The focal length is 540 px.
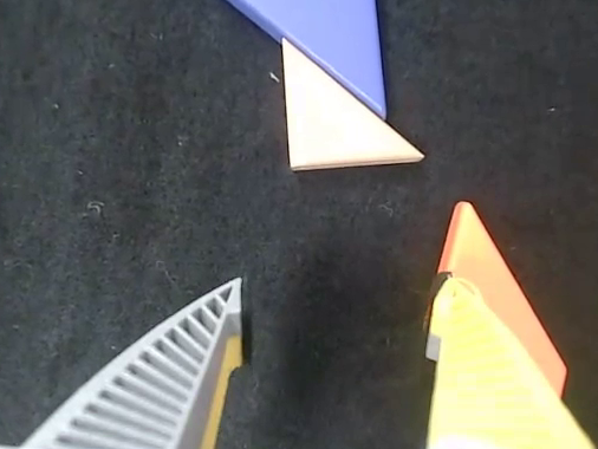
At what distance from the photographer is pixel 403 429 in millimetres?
144

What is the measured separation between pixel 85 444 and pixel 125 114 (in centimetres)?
9.7

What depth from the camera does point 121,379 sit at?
9.3 cm

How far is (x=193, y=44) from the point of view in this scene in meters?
0.151

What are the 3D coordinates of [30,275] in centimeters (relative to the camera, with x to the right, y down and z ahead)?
(-7.6, 1.4, 14.9)

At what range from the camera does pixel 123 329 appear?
0.147 m

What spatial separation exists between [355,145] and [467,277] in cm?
4.4

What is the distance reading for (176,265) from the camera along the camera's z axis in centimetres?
14.7

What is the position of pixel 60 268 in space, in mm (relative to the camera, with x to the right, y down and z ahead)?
(-67, 12, 148)

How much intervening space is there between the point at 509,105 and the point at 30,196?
0.135m

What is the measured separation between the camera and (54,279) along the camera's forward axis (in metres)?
0.148

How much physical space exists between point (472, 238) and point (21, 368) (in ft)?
0.413

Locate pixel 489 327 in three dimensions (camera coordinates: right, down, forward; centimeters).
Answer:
(3.8, 2.1, 11.0)

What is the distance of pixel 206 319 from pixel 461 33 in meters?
0.103

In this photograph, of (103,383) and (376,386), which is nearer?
(103,383)

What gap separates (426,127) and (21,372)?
5.13 inches

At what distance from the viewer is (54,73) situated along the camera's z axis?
0.152 m

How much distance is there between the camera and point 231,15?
15.1 centimetres

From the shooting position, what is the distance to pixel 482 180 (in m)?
0.147

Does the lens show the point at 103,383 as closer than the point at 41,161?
Yes
